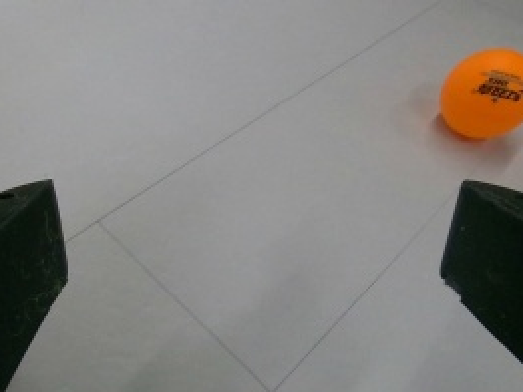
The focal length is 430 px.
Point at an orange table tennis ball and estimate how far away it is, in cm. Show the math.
Location: (492, 86)
Edge pixels: (471, 56), (508, 130)
Apparent size = sqrt((508 - 471)^2 + (130 - 56)^2) = 83 px
Real size: about 3.8 cm
Distance from the camera = focal length * real size / apparent size = 430 * 3.8 / 83 = 19.7 cm
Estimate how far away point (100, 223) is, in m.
0.169
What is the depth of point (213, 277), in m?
0.159
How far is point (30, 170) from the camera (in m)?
0.182
